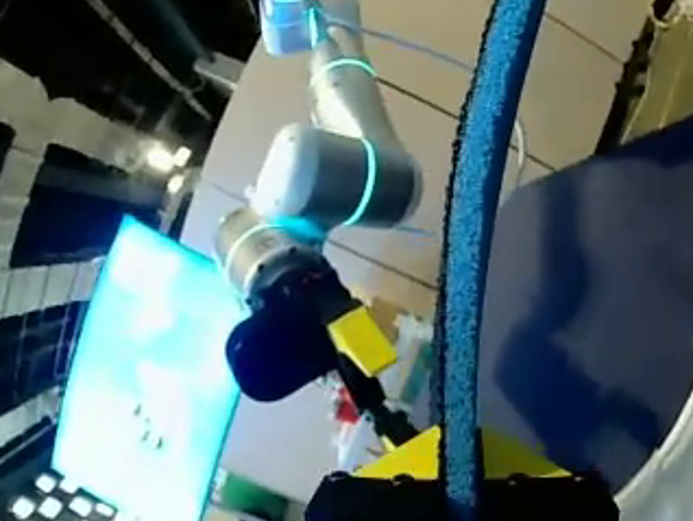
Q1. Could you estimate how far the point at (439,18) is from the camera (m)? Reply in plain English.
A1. The camera is separated from the point at (439,18) by 2.079 m.

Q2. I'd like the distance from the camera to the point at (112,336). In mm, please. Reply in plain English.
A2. From where the picture was taken, the point at (112,336) is about 1496 mm away.

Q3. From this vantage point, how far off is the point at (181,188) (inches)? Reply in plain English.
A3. The range from the camera to the point at (181,188) is 250.5 in.

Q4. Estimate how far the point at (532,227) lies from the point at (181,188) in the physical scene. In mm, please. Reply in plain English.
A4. Going straight from the point at (181,188) to the point at (532,227) covers 6307 mm.

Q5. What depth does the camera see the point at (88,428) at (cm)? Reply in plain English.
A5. From the viewpoint of this photo, the point at (88,428) is 144.0 cm away.

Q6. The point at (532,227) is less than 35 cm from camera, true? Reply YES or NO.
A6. NO

